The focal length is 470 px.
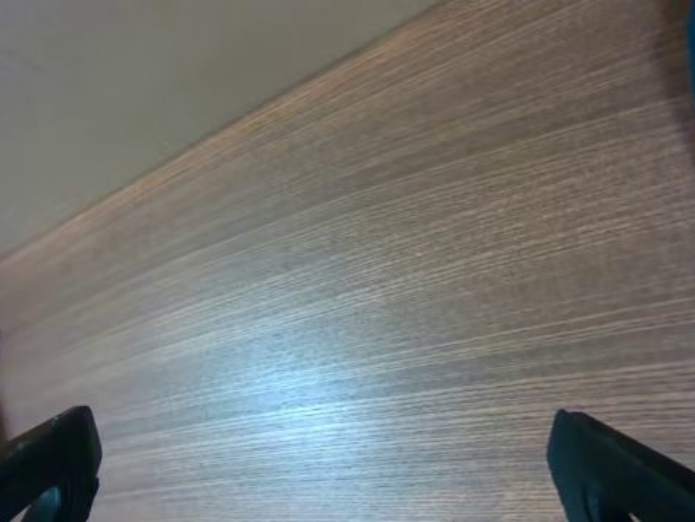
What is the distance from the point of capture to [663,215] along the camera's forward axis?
0.225 m

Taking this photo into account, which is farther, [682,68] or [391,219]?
[391,219]

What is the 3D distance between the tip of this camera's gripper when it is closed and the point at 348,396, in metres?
0.203

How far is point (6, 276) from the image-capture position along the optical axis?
539 millimetres

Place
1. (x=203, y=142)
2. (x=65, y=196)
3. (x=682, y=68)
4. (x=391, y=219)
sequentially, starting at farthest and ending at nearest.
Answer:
(x=65, y=196) → (x=203, y=142) → (x=391, y=219) → (x=682, y=68)

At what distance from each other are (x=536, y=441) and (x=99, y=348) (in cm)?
37.6

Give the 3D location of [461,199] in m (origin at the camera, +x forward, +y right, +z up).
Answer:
(0.277, 0.066, 0.036)

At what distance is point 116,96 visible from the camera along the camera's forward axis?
329mm

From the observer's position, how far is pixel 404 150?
30.2 centimetres

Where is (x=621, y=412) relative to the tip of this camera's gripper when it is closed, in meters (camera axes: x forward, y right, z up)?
(0.125, 0.130, -0.036)

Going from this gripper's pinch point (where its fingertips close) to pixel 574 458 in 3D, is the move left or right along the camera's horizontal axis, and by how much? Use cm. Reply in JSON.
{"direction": "right", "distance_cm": 4.5}

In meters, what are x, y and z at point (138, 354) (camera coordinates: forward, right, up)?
(0.397, -0.180, -0.080)

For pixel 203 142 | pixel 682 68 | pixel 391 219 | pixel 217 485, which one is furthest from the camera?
pixel 203 142

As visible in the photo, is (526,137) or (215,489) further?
(215,489)

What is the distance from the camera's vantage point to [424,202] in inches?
11.36

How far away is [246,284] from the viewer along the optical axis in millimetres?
349

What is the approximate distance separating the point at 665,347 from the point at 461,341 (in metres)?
0.094

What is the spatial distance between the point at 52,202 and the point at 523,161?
0.433 m

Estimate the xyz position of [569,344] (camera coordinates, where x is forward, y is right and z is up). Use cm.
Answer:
(23.6, 11.1, -4.1)

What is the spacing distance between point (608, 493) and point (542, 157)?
21.2 centimetres

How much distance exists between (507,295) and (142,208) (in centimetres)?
33.3

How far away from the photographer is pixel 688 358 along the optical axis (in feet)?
0.693

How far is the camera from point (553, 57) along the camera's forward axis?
264 millimetres

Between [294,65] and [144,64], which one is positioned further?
[294,65]

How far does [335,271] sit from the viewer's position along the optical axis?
1.024 ft

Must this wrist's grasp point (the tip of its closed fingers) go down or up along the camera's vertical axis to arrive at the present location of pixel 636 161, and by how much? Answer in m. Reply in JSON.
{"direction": "up", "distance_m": 0.084}

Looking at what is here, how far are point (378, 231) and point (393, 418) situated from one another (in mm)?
114
